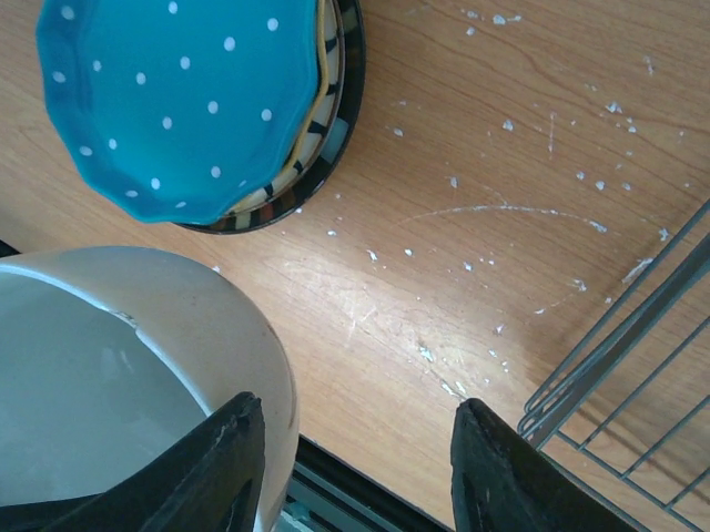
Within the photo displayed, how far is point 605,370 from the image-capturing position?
0.579ft

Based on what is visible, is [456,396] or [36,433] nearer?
[36,433]

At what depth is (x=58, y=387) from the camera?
157mm

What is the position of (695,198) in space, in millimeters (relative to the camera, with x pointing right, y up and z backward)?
(191, 37, -241)

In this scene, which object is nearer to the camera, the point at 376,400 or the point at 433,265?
the point at 433,265

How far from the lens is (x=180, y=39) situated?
0.852ft

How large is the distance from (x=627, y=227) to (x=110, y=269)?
0.880 ft

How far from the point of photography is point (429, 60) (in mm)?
266

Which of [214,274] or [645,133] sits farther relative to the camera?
[645,133]

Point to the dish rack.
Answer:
(621, 366)

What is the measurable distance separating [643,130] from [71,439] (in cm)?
31.3

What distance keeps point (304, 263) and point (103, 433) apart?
18.5cm

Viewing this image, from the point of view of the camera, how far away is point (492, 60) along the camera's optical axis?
0.256 meters

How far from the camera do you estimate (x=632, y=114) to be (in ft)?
0.789

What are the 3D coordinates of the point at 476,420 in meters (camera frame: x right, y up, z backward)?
(0.023, -0.029, -0.080)

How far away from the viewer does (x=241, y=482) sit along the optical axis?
0.268 ft

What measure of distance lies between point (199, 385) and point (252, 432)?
0.016 m

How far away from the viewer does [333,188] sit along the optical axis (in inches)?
12.06
